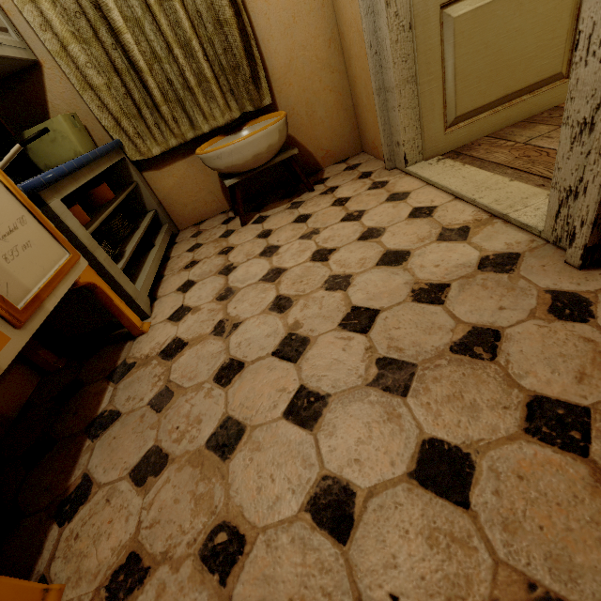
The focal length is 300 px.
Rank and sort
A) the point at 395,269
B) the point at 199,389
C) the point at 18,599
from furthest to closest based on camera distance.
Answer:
the point at 395,269, the point at 199,389, the point at 18,599

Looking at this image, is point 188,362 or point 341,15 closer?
point 188,362

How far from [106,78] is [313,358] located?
2393mm

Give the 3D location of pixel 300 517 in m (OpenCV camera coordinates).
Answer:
(0.00, 0.53, 0.73)

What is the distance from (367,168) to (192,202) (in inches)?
60.1

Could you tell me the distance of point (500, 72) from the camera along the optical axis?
1768mm

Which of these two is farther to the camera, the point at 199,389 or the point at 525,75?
the point at 525,75

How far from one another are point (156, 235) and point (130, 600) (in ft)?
7.41

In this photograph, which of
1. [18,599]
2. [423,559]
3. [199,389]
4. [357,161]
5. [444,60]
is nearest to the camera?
[423,559]

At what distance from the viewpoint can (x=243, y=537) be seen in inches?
29.1

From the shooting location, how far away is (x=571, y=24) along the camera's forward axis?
67.2 inches

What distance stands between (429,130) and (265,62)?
1.31 meters

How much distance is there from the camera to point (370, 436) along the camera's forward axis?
2.68ft

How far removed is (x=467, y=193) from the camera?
151 centimetres

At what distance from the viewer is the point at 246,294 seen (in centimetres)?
157

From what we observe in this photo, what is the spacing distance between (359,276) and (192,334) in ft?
2.75

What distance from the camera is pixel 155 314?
1741 mm

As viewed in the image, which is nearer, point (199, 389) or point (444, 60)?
point (199, 389)

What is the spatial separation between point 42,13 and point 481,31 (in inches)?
99.8

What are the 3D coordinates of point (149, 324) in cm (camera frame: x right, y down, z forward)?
(-84, 13, 167)

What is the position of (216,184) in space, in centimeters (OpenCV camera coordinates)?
(-73, -101, 262)

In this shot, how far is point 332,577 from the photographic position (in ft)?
2.06

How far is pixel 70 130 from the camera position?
194cm
